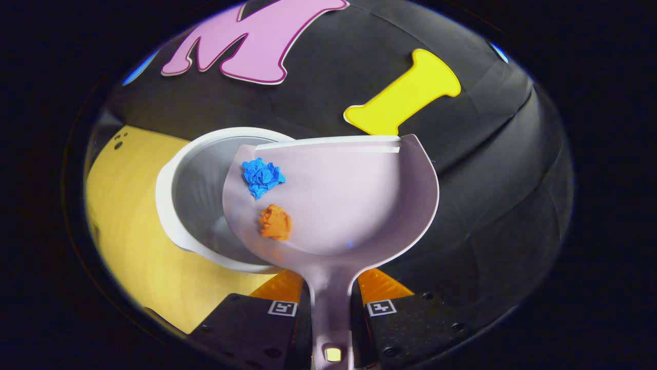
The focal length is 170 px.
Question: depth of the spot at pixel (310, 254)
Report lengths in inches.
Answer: about 5.5 in

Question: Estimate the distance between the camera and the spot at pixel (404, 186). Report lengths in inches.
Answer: about 6.2 in

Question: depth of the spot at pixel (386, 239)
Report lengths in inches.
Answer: about 5.3 in

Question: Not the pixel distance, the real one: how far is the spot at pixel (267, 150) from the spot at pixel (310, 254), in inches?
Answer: about 5.4 in

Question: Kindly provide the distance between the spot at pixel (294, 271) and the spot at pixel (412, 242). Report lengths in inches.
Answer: about 3.7 in

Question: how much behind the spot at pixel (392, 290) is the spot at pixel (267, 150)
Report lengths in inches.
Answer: about 3.9 in

